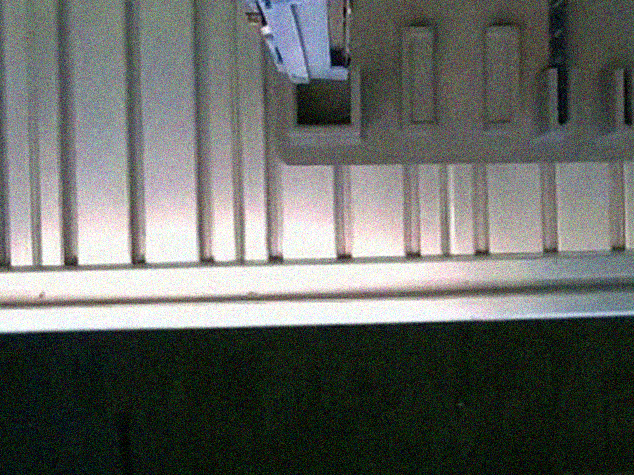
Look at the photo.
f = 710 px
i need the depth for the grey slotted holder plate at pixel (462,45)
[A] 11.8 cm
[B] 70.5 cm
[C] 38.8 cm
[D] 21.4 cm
[C]
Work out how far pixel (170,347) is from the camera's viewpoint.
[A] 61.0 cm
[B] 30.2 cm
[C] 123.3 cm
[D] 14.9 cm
[C]
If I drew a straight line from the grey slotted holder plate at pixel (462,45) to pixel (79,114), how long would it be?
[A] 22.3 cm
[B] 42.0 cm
[A]
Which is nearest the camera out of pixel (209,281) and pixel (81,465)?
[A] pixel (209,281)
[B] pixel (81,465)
[A]
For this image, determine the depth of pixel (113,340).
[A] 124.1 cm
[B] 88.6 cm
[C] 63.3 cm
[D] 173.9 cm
[A]
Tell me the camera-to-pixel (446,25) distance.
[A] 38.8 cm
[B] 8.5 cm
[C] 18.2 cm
[A]
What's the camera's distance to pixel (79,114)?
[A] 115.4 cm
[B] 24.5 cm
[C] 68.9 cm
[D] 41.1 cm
[D]
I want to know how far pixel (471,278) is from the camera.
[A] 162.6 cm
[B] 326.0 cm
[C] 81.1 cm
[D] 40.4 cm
[D]
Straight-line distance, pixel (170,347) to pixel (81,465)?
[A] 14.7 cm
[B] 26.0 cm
[B]
